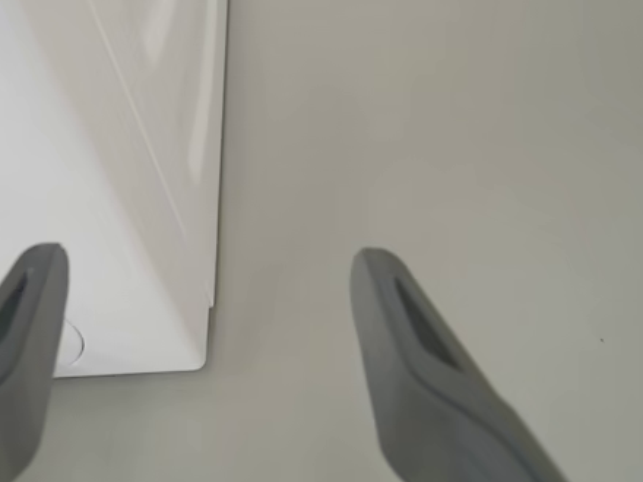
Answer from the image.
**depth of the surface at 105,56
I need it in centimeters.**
23.7 cm

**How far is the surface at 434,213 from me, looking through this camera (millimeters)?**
422 mm

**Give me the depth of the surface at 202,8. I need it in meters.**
0.427 m

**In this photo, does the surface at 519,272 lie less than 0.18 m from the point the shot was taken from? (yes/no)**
No

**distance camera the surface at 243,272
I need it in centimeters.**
41.5 cm

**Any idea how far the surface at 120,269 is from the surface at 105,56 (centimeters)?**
8.6 cm

